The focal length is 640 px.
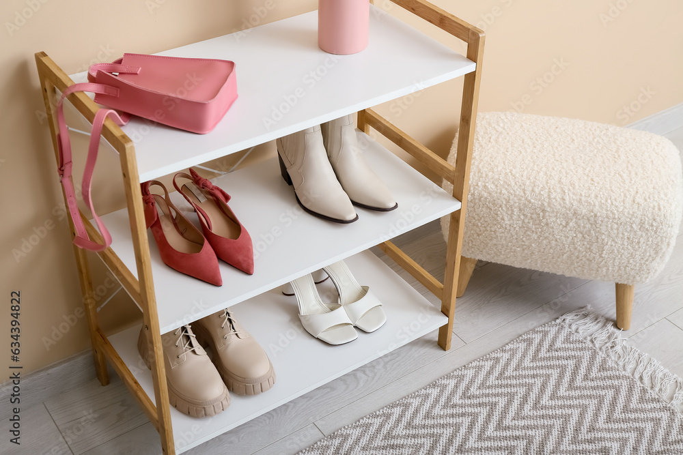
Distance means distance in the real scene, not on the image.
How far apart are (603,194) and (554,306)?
0.39 meters

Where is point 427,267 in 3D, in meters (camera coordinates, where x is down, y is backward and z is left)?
(0.12, -1.91, -0.25)

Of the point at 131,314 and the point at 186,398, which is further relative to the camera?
the point at 131,314

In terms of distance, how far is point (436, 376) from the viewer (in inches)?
62.7

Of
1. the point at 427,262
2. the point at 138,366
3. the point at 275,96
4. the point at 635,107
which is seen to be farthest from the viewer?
the point at 635,107

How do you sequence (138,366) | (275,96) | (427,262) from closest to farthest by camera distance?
(275,96) → (138,366) → (427,262)

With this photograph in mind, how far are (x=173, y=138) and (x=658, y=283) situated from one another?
148 centimetres

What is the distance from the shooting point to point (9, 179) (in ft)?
4.12

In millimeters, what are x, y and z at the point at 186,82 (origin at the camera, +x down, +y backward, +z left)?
(-249, -1104, 266)

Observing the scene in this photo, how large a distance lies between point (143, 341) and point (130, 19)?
0.67 m

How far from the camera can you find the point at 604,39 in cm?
209

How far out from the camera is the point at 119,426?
1458 mm

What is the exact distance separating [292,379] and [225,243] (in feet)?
1.22

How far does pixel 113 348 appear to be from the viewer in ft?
4.67

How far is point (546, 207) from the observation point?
1.55 m

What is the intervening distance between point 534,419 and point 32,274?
1163 mm

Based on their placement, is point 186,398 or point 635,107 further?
point 635,107

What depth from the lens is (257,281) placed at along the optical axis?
47.9 inches

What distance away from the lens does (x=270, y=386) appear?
4.50 ft

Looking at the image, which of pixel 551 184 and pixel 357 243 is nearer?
pixel 357 243

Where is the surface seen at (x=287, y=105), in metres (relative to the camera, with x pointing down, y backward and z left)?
(-0.21, -1.12, 0.09)

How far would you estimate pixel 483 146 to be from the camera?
168cm

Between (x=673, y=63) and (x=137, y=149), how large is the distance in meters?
2.08
